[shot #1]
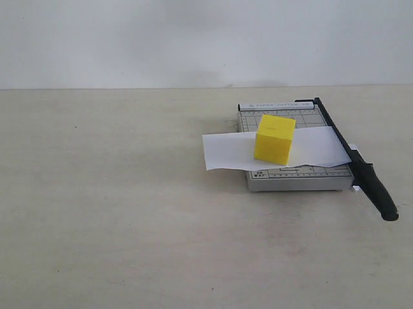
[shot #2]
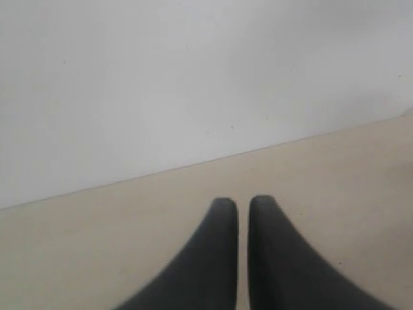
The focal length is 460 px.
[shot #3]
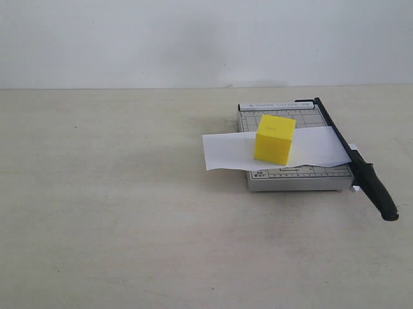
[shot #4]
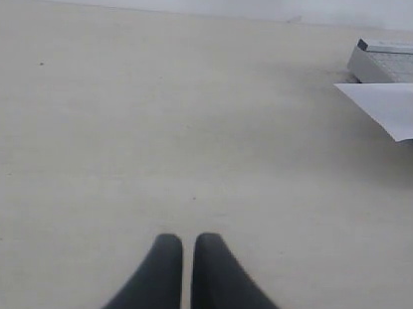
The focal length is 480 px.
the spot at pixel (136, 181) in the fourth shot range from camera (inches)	15.1
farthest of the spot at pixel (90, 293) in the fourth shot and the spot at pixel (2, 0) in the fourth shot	spot at pixel (2, 0) in the fourth shot
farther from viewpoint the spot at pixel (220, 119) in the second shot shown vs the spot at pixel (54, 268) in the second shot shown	spot at pixel (220, 119) in the second shot shown
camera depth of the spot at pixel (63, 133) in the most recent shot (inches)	16.3
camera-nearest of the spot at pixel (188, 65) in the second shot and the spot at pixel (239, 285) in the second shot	spot at pixel (239, 285) in the second shot
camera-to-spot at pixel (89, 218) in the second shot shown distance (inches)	24.2
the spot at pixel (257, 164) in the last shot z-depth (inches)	17.0
